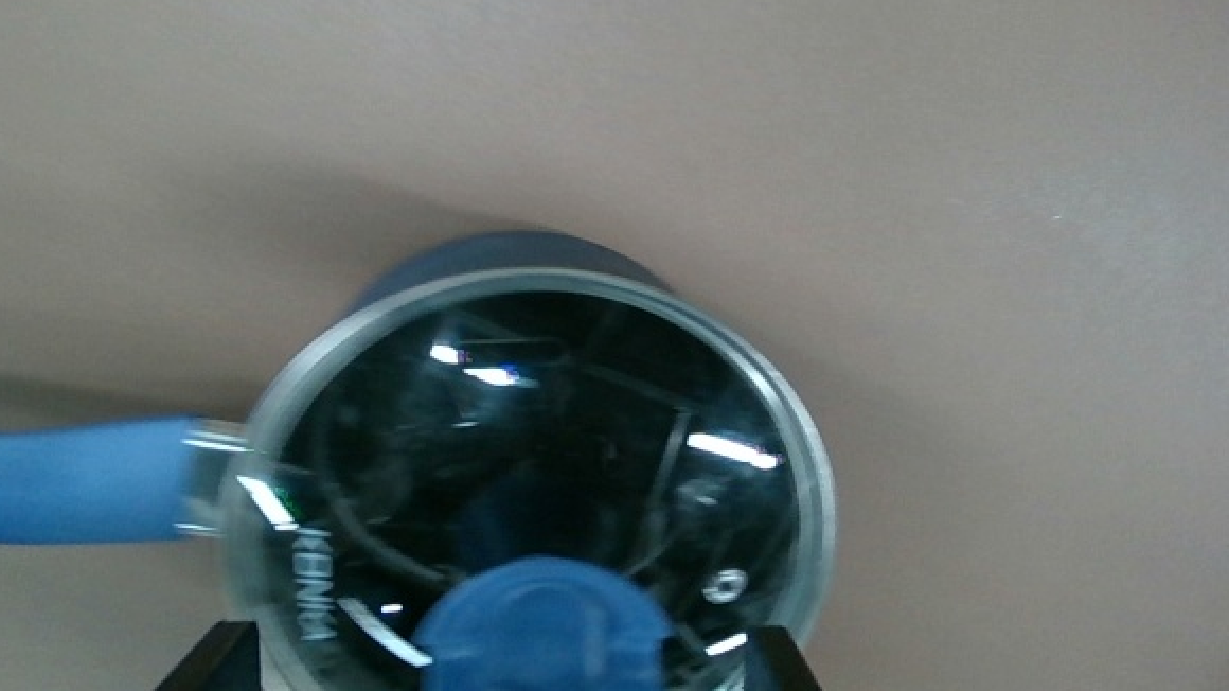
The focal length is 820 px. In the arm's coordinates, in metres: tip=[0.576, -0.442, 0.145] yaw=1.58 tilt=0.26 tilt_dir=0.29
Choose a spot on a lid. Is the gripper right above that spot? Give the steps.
Lid: pixel (511, 463)
Going straight down, the gripper lands at: (500, 469)
Error right in the picture ≈ 0.003 m
Error up in the picture ≈ 0.001 m
Picture right, in the arm's axes = (cos(yaw), sin(yaw)) = (cos(1.58), sin(1.58)) = (-0.009, 1.000)
Picture up, in the arm's axes = (-sin(yaw), cos(yaw)) = (-1.000, -0.009)
Move = error right · picture right + error up · picture up = 0.003 · (-0.009, 1.000) + 0.001 · (-1.000, -0.009) = (-0.001, 0.003) m
New position = tip + move = (0.576, -0.442) + (-0.001, 0.003) = (0.575, -0.439) m
Length of the move = √((-0.001)² + 0.003²) = 0.003 m
Lined up (within 0.02 m)? 0.003 < 0.02, so yes
